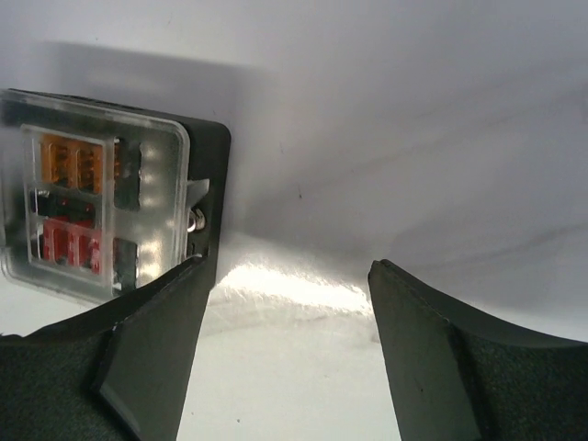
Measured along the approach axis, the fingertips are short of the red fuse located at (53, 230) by 0.015 m.
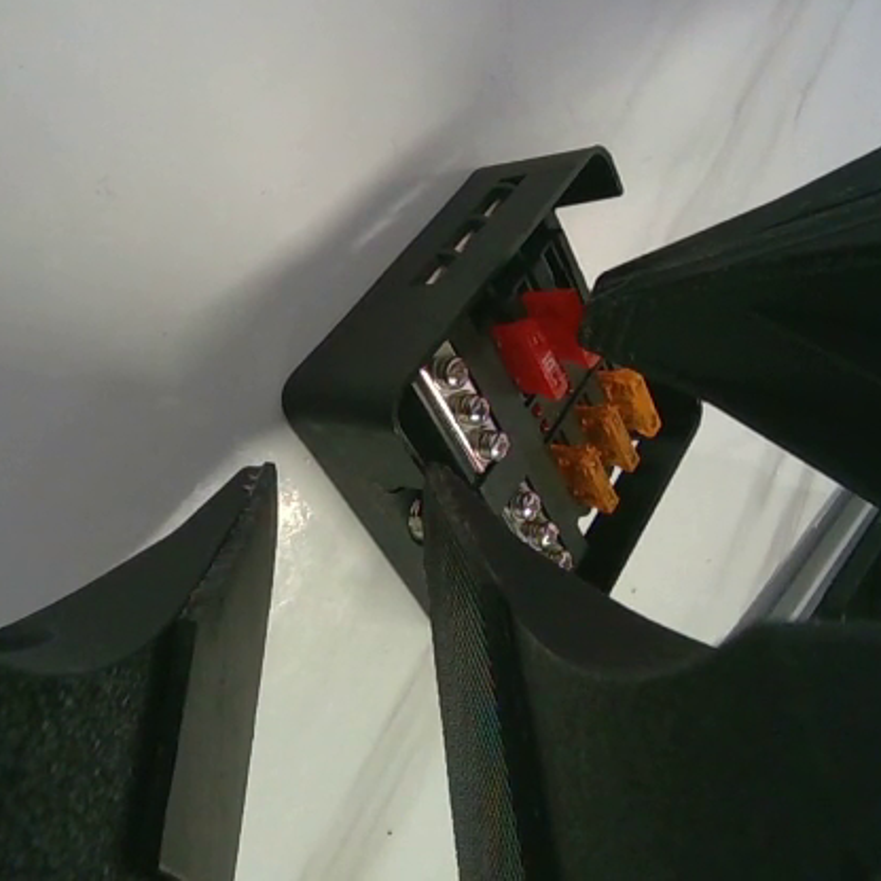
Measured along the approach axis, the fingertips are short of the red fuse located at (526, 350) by 0.030 m.
